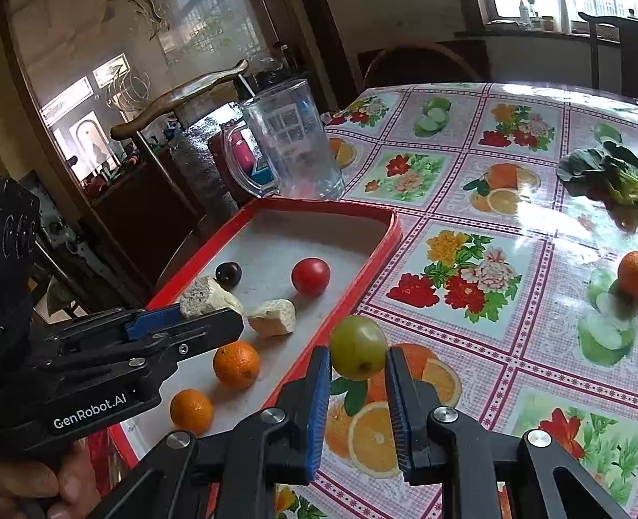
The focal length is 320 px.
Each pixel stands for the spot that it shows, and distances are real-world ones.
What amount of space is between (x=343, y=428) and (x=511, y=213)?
0.238 m

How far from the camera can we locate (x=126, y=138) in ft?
2.014

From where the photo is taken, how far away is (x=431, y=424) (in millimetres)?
71

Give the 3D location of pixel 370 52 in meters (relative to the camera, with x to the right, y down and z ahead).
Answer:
(0.267, -1.218, 1.548)

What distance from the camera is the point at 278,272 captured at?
31.1 centimetres

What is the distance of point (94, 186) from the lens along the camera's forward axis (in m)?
1.038

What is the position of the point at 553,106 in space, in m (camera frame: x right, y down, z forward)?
(0.307, -0.214, 0.300)

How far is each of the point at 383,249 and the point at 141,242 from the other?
3.834ft

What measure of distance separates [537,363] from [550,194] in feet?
0.622

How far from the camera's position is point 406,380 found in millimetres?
93

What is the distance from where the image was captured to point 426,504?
0.121 metres

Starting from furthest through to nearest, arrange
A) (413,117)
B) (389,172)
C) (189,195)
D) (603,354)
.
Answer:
1. (189,195)
2. (413,117)
3. (389,172)
4. (603,354)

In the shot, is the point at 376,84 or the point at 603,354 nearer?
the point at 603,354

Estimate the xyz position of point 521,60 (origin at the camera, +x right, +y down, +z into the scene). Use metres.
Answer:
(0.897, -0.947, 1.017)

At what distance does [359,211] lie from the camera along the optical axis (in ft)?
0.972

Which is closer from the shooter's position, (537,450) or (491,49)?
(537,450)

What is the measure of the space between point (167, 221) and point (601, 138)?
4.258 feet

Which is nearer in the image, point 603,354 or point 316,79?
point 603,354

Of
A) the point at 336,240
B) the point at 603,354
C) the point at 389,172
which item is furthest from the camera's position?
the point at 389,172

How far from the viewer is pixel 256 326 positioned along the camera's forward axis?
23.9cm

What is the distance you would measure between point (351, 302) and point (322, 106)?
163.7 cm

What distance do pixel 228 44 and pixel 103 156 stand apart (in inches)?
148.64

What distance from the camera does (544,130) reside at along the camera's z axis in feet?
0.968
